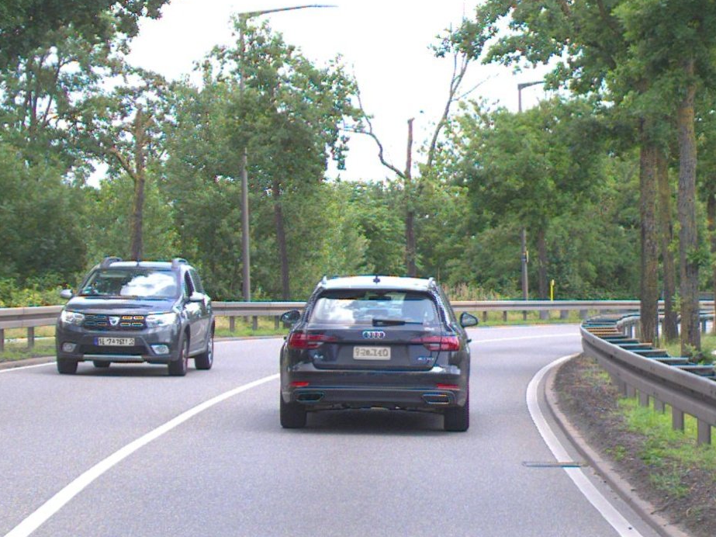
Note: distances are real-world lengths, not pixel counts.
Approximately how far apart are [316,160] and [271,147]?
2366mm

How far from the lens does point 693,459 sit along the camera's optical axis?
19.6 m

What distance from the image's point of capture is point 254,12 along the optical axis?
66.4m

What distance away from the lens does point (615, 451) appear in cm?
2208

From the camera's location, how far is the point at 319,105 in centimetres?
6455

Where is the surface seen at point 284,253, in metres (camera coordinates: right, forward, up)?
(-2.20, 79.20, 0.44)

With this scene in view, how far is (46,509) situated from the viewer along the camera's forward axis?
1673 centimetres

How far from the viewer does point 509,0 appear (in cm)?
4009

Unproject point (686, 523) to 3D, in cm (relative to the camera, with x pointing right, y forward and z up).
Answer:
(198, 1596, -152)

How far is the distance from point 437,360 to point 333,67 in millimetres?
43367

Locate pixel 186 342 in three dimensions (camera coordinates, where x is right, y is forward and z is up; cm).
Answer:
(-232, 3606, -100)

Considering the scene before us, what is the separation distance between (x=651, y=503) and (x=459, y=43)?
22.9 metres

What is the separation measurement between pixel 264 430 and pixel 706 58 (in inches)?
282

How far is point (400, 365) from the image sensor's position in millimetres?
23468

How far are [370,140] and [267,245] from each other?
40.7 ft

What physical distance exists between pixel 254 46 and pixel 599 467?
4613 centimetres

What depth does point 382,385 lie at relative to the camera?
23.4 m

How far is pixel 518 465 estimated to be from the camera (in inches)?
831
